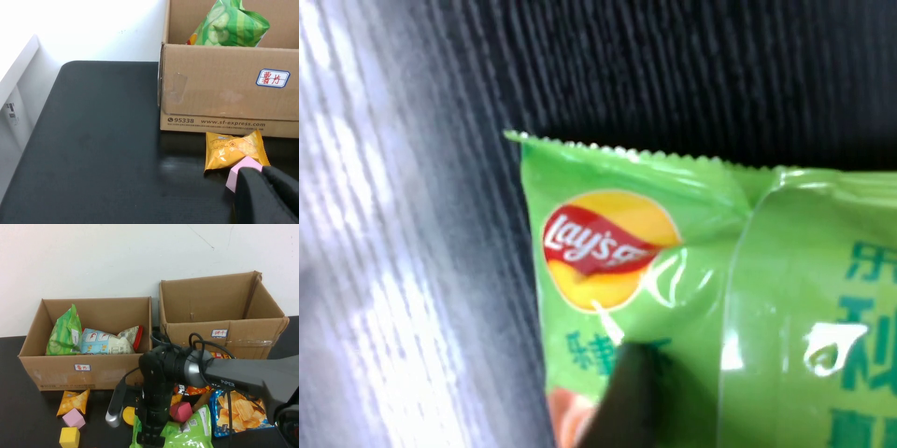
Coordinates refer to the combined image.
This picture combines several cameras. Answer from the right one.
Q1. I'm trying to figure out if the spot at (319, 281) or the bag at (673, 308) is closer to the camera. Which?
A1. the bag at (673, 308)

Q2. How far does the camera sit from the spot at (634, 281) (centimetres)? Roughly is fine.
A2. about 11 centimetres

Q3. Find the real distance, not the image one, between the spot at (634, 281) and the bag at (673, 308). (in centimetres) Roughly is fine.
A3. about 1 centimetre

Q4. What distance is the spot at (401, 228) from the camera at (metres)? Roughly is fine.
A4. about 0.14 metres

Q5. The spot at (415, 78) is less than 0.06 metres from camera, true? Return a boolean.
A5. false

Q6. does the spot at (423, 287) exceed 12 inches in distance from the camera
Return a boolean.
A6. false

